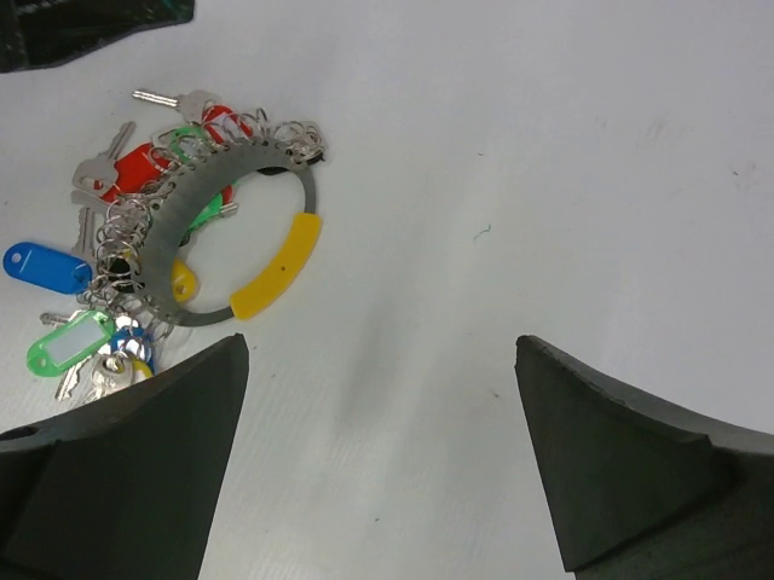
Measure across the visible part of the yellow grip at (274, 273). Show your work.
Real size ≈ 8.1 cm
Opposite edges: (238, 318), (319, 218)
Size in pixels = √((319 − 238)² + (318 − 218)²) = 129 px
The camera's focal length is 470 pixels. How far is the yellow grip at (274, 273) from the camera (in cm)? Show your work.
Distance from the camera = focal length × real size ÷ size in pixels = 470 × 8.1 ÷ 129 = 29.5 cm
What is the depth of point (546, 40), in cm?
36.8
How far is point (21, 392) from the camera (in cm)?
25.8
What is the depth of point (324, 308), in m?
0.300
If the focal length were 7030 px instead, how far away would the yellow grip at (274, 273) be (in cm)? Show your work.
Distance from the camera = focal length × real size ÷ size in pixels = 7030 × 8.1 ÷ 129 = 441.4 cm
